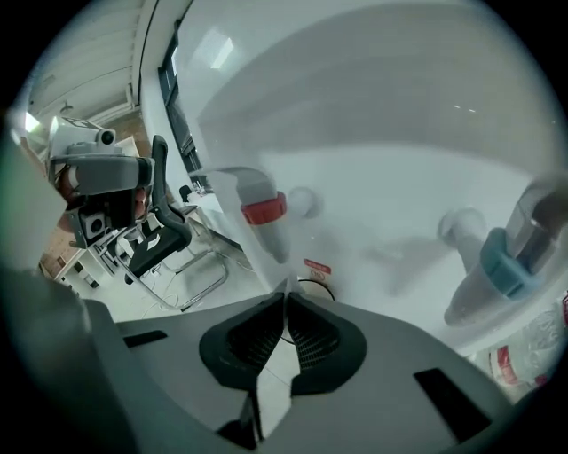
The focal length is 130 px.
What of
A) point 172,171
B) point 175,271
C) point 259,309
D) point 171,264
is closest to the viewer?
point 259,309

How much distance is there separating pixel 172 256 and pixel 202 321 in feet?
5.974

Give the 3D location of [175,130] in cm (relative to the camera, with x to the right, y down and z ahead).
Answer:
(-162.5, -142.3, 136.5)

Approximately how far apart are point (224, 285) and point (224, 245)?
20.24 inches

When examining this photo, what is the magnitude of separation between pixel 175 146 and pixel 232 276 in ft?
6.685

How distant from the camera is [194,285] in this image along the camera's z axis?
2.897 ft

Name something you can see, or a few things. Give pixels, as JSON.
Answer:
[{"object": "red-capped bottle", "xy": [262, 218]}, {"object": "blue-collared bottle", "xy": [502, 265]}]

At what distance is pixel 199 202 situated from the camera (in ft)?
4.718

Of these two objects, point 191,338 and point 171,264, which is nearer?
point 191,338

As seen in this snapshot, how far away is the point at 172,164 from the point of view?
149.1cm

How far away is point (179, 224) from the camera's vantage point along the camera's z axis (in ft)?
2.098

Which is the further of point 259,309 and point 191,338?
point 259,309

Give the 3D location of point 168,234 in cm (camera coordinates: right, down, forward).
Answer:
(-69.2, 4.2, 63.6)

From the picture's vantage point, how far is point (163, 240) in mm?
611

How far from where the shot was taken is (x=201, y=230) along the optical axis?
60.76 inches

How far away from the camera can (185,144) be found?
1374 mm

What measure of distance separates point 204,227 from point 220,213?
19.92 inches

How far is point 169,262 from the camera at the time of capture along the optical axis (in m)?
1.210
